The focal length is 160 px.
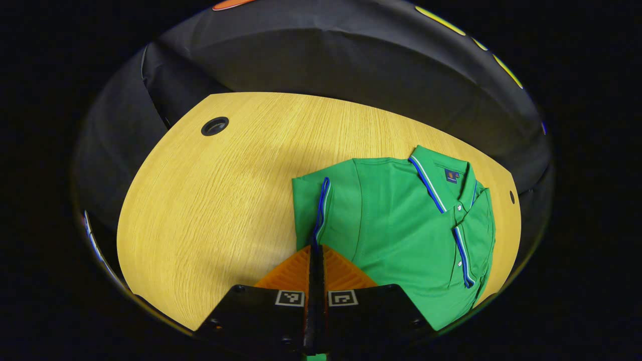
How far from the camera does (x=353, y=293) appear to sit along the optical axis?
0.064 meters

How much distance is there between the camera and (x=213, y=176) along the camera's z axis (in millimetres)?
175

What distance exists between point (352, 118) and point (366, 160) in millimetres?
105

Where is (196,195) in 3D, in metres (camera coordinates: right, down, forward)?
(-0.157, 0.016, 0.159)

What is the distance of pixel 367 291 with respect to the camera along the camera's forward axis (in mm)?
64

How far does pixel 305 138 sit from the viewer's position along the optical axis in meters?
0.216

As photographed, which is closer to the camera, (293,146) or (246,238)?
(246,238)

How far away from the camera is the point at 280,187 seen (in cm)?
17.7

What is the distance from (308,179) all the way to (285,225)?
2.50 inches

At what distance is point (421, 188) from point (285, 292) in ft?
0.670

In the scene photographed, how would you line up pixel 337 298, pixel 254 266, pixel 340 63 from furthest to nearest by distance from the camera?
pixel 340 63 → pixel 254 266 → pixel 337 298

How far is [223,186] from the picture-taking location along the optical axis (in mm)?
170

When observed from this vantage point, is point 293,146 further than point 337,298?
Yes

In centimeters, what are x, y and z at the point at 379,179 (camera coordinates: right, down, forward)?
(7.3, -0.6, 18.6)

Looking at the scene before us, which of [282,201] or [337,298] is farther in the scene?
[282,201]

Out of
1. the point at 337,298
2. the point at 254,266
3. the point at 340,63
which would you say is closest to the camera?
the point at 337,298

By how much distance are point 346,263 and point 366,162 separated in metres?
0.141

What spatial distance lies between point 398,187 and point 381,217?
5.2 centimetres

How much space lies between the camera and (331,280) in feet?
0.285

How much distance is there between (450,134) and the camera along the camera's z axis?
28.1 centimetres

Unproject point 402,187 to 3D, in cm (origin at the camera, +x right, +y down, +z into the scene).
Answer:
(10.4, 0.4, 18.4)

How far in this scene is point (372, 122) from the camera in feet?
0.818

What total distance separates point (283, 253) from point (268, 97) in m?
0.310
